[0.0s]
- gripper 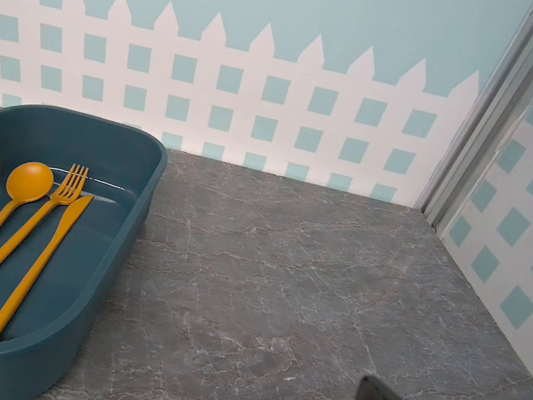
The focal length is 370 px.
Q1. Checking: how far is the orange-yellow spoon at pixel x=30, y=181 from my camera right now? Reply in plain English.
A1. Roughly 12 inches from the viewpoint.

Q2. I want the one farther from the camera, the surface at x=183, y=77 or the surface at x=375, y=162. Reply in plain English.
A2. The surface at x=375, y=162 is the farther one.

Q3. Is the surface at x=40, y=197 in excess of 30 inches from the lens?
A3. nope

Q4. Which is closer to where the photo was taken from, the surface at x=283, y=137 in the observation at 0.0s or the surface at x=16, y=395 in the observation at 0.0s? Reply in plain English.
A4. The surface at x=16, y=395 in the observation at 0.0s, by the look of it.

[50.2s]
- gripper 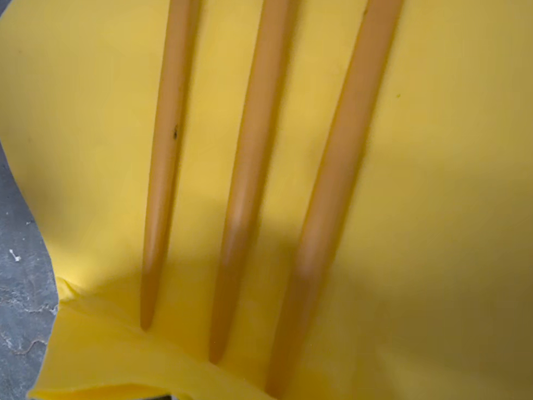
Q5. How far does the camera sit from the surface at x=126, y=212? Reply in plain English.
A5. That's 5 inches.

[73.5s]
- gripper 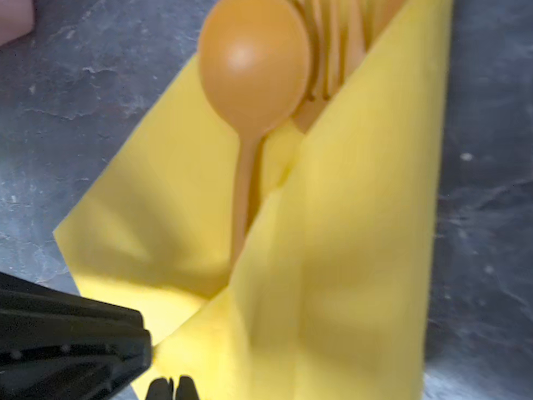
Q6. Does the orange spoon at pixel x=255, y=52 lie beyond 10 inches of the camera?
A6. nope

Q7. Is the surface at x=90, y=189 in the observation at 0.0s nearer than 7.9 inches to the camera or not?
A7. nope

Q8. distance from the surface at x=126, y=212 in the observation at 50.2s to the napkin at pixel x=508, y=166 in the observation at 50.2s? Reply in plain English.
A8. Estimated: 4 inches.

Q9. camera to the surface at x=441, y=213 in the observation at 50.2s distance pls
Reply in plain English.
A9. Somewhere near 4 inches.

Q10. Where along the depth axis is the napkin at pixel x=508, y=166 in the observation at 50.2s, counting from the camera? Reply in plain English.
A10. Around 4 inches.

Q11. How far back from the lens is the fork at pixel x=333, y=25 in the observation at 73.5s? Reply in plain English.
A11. Maybe 5 inches.

